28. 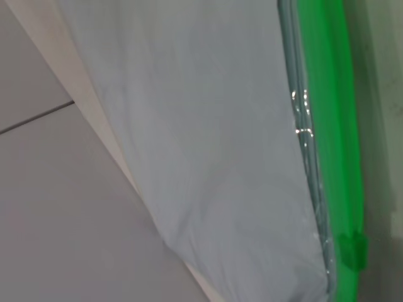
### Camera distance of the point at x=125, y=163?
34.6 centimeters

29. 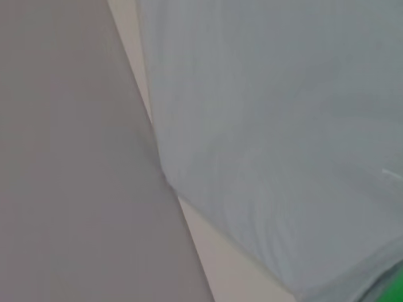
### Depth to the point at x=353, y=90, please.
16.4 centimeters

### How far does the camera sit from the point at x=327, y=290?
19.9 centimeters

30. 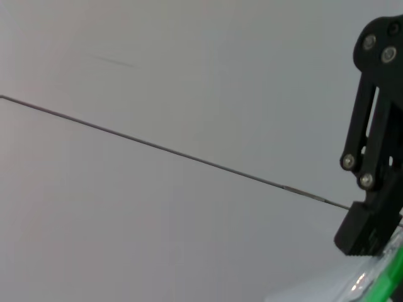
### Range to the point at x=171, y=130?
41.3 centimeters

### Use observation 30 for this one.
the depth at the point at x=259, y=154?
41.1 centimeters

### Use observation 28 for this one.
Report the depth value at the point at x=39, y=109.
36.5 centimeters

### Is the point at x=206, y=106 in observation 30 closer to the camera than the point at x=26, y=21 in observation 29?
no

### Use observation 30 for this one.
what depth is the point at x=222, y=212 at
40.1 centimeters

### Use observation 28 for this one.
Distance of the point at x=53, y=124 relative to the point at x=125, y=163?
8.0 centimeters

